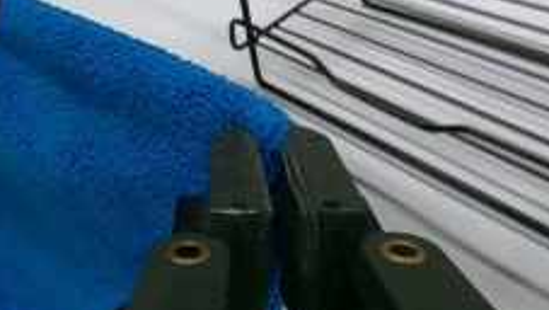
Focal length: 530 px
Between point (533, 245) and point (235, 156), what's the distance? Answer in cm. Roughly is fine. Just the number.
18

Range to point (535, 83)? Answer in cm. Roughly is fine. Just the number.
29

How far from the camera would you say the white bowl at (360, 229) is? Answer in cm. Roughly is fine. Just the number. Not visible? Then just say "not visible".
not visible

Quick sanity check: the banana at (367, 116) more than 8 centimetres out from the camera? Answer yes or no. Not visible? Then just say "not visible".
not visible

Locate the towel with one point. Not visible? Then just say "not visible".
(81, 158)

